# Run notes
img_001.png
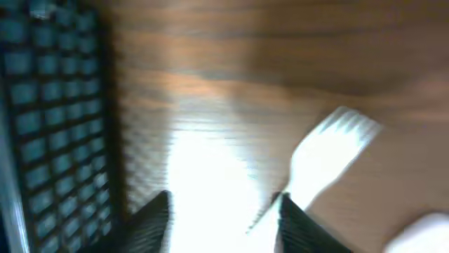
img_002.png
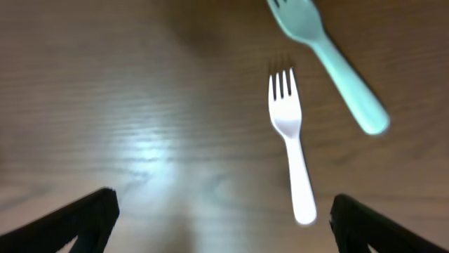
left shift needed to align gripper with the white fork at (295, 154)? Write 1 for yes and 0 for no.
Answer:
0
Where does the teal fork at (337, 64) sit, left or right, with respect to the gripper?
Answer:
right
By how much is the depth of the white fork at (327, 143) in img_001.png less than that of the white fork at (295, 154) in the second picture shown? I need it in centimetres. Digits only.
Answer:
5.3
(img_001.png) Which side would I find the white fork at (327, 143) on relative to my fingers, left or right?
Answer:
right
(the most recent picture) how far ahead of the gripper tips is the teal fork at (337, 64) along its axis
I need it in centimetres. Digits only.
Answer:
10.4
